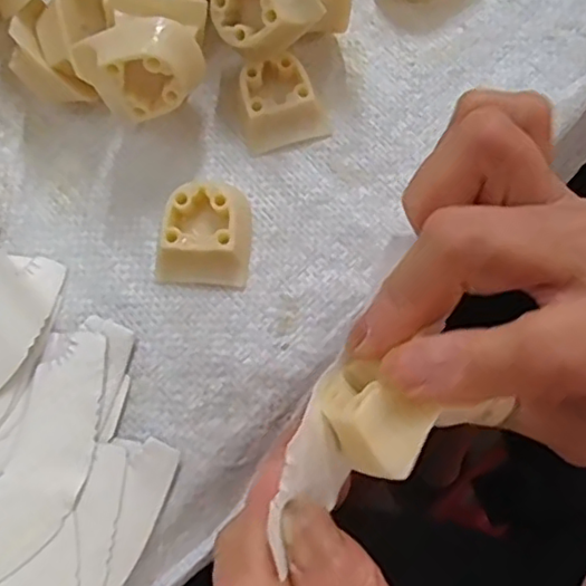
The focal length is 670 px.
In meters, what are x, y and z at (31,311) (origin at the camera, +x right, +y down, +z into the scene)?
(-0.105, 0.007, 0.275)

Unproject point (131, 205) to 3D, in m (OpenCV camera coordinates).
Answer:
(-0.071, -0.039, 0.295)

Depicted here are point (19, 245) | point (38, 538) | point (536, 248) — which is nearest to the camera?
point (536, 248)

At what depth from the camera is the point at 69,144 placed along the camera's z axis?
0.983 feet

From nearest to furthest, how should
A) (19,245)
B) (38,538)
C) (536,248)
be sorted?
1. (536,248)
2. (38,538)
3. (19,245)

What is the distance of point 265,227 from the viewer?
0.290 m

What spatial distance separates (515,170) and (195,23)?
0.537 ft

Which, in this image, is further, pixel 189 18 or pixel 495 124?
pixel 189 18

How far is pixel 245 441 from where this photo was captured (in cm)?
27.4

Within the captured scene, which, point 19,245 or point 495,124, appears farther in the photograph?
point 19,245

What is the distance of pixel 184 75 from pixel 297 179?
6.7 centimetres

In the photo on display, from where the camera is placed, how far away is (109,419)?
0.269m

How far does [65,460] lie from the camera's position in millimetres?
262

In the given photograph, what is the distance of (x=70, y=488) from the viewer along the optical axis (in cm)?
25.9

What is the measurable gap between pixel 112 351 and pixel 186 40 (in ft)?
0.418

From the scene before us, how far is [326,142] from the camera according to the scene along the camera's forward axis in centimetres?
29.8

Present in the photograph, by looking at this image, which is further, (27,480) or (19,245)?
(19,245)

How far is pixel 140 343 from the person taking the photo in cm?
27.8

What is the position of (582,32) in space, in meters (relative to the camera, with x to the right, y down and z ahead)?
(0.139, -0.125, 0.307)

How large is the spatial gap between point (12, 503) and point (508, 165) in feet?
0.700

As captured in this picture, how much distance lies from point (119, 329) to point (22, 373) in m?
0.041

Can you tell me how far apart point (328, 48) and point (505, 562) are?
0.886ft

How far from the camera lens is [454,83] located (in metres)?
0.304
